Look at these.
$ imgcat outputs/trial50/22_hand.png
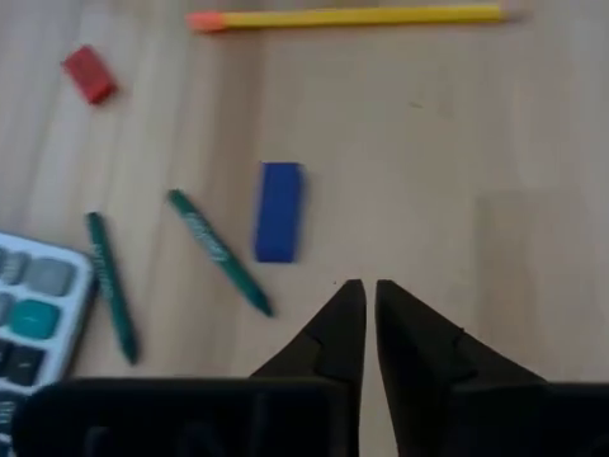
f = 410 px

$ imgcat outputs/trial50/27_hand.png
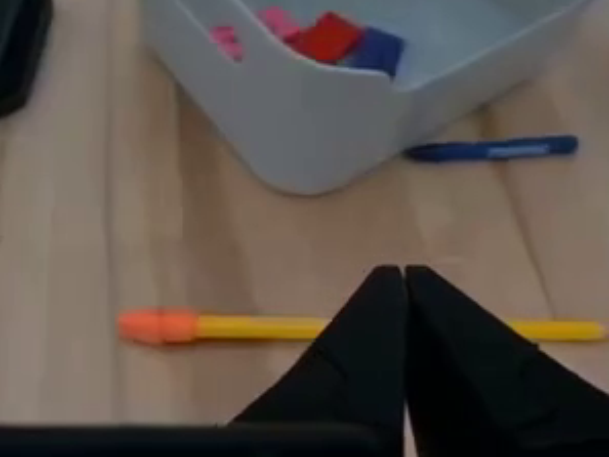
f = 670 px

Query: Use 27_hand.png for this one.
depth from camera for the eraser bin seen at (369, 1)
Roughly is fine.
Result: approx. 34 centimeters
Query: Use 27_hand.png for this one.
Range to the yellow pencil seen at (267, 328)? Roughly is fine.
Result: approx. 23 centimeters
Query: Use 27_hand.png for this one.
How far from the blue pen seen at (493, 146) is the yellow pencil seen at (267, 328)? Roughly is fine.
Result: approx. 14 centimeters
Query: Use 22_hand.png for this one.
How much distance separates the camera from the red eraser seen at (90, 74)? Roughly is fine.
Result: approx. 27 centimeters
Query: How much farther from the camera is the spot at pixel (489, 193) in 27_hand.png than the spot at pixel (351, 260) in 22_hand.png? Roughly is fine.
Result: 10 centimeters
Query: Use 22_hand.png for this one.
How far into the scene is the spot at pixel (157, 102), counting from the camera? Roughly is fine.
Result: approx. 25 centimeters
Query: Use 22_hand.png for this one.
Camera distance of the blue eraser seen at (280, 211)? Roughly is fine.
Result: approx. 20 centimeters
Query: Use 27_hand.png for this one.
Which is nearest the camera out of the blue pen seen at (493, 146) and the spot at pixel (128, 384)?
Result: the spot at pixel (128, 384)
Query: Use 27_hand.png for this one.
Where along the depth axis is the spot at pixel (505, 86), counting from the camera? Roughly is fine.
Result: approx. 31 centimeters
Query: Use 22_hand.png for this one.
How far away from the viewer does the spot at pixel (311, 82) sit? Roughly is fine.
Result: approx. 22 centimeters
